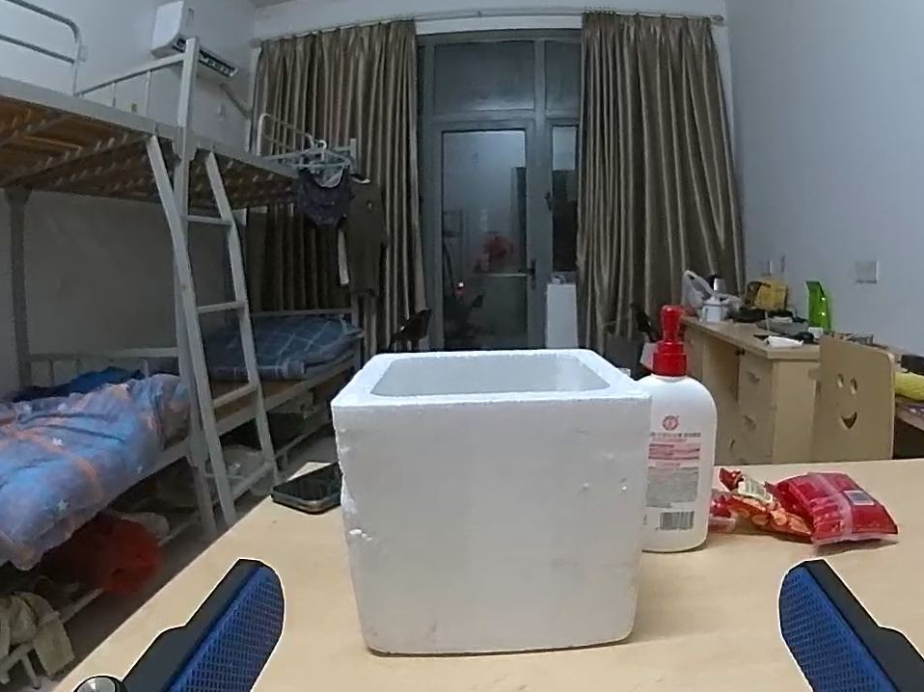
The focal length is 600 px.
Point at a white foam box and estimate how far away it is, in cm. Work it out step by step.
Position in the image: (490, 470)
Opposite edges: (344, 506), (644, 498)
Size in the image = sqrt((644 - 344)**2 + (506 - 498)**2) = 300 px
Actual size ~ 16.5 cm
Distance = focal length * actual size / size in the image = 600 * 16.5 / 300 = 33.0 cm
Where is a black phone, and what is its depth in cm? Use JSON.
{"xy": [313, 492], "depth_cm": 56.3}
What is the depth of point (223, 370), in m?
2.84
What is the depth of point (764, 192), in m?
3.10
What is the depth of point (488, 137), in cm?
374.7
